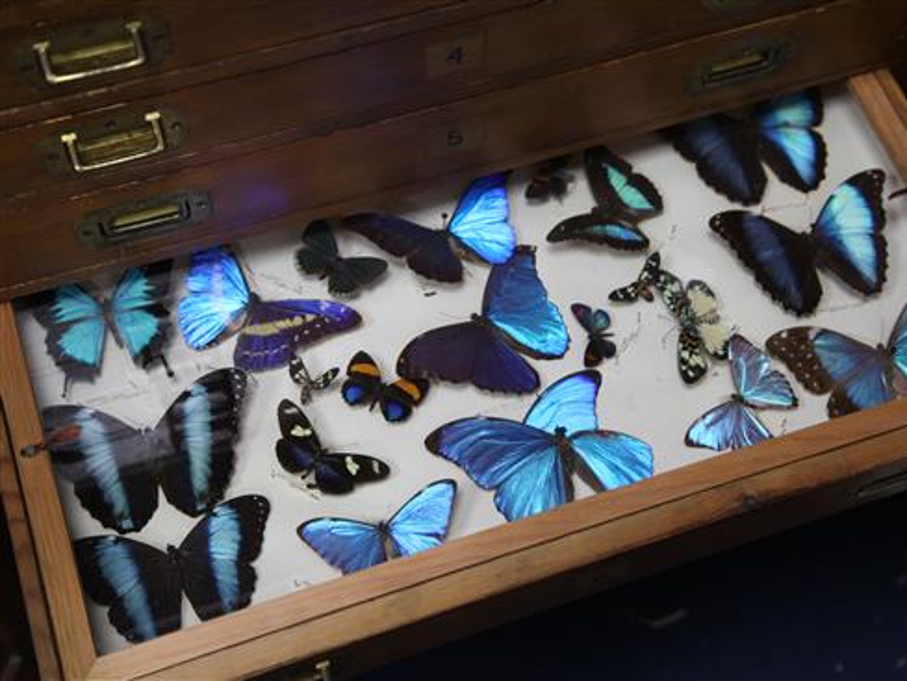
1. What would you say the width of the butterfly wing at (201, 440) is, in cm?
About 4.4 cm.
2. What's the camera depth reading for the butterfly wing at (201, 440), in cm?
About 107.8 cm.
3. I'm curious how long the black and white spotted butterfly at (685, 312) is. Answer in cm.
About 7.1 cm.
